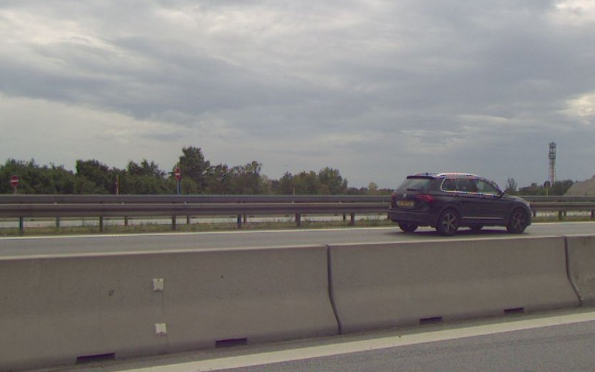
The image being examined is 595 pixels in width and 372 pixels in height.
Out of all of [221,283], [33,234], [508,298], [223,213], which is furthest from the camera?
[223,213]

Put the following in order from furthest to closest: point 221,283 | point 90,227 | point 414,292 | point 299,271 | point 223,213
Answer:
point 223,213
point 90,227
point 414,292
point 299,271
point 221,283

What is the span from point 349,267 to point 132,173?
63.2m

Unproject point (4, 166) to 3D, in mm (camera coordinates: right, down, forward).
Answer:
(-21929, -1400, 52044)

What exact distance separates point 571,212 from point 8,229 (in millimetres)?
21234

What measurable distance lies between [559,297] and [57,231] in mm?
11788

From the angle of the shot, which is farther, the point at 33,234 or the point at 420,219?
the point at 420,219

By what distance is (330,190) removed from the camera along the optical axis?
17744mm

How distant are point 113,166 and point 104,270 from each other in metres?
60.1

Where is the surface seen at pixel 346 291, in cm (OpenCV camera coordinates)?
(49, 103, 707)

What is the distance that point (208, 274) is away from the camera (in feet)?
20.7

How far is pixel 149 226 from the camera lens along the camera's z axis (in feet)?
60.0

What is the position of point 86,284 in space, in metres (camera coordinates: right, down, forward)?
(-1.73, 0.78, 5.73)

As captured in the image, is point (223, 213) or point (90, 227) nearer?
point (90, 227)

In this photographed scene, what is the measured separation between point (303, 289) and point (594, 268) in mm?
4318

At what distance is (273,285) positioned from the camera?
261 inches

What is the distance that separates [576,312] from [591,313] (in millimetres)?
155

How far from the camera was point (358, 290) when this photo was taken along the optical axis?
7110 millimetres

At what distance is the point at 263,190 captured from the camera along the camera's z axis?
2341 centimetres

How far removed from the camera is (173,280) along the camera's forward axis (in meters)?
6.09

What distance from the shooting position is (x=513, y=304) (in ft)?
26.5

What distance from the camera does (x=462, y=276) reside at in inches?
309

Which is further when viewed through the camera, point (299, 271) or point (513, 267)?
point (513, 267)
